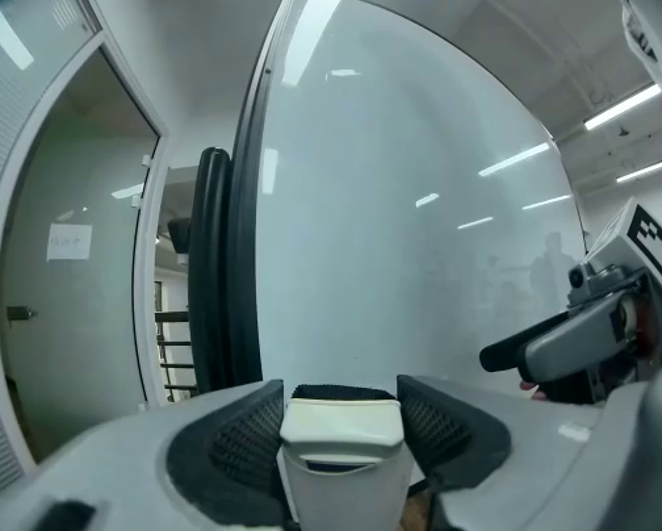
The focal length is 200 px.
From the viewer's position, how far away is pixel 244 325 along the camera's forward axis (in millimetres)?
111

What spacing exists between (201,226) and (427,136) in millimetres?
240

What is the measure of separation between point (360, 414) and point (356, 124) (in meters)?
0.217

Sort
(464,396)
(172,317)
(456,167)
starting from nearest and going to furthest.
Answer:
(464,396)
(456,167)
(172,317)

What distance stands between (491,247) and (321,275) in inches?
8.25

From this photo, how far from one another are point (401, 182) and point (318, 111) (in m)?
0.098

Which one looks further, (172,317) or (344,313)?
(172,317)

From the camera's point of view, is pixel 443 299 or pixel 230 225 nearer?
pixel 230 225

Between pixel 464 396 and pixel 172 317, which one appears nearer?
pixel 464 396

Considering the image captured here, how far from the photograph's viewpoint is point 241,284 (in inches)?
4.51

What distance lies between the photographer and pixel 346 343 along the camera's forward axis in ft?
0.429

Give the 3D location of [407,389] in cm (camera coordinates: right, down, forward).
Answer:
(3.4, 5.4, 7.3)

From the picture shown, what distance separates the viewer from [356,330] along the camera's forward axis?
0.135 m

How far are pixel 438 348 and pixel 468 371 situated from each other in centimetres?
5.4

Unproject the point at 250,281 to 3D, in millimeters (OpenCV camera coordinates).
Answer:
(-50, 10, 118)

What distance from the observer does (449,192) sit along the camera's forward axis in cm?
18.8

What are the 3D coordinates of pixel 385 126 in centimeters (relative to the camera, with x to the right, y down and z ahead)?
(5.3, -14.1, 17.7)

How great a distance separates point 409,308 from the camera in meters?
0.151

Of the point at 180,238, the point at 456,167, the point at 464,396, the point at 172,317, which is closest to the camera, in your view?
the point at 464,396

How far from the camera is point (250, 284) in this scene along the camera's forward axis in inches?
4.64

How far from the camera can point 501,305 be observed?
19.0cm

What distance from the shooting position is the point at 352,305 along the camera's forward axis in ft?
0.449

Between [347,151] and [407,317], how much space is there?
0.146 meters
